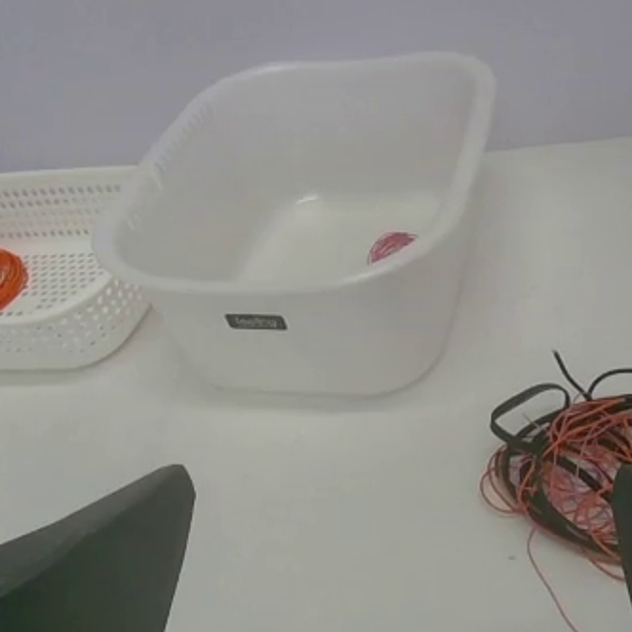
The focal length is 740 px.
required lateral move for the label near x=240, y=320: left
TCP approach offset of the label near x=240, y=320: 307 mm
